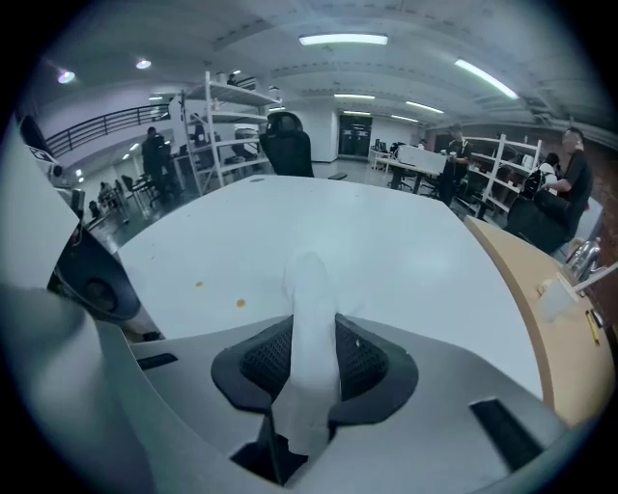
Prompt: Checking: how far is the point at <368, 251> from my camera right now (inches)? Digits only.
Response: 8.2

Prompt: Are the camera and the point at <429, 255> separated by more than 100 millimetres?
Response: yes

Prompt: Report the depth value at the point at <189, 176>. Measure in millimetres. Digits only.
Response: 2442

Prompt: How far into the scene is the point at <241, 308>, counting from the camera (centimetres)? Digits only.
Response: 13.4

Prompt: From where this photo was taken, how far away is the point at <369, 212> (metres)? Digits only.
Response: 0.312

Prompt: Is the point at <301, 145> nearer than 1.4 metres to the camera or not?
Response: yes

